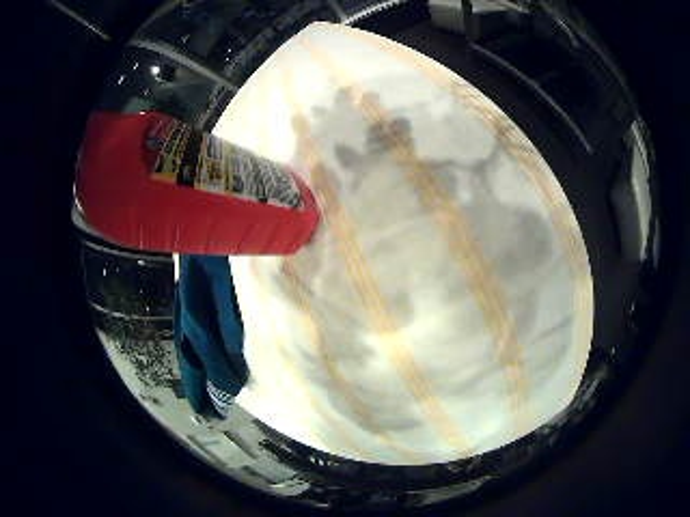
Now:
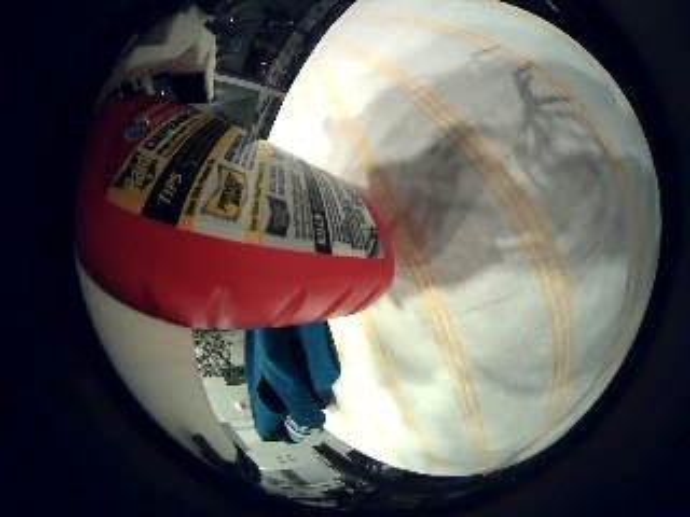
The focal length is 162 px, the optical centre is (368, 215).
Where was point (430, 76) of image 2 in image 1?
[304, 109]
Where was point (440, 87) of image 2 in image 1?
[305, 117]
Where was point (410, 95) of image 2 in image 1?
[291, 121]
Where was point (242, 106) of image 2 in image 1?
[197, 91]
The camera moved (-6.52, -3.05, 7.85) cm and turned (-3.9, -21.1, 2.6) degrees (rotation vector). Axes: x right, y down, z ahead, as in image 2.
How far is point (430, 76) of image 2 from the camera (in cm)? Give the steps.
Same point in image 1: (304, 109)
Lens distortion: too large to triangulate
Depth ≈ 9.2 cm
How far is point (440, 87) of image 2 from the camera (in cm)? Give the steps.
Same point in image 1: (305, 117)
Lens distortion: too large to triangulate
Depth ≈ 8.7 cm
